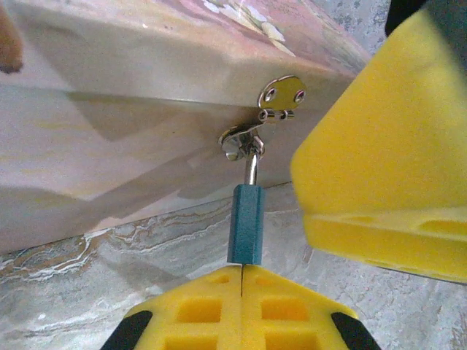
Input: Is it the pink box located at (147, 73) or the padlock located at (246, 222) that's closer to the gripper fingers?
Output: The padlock.
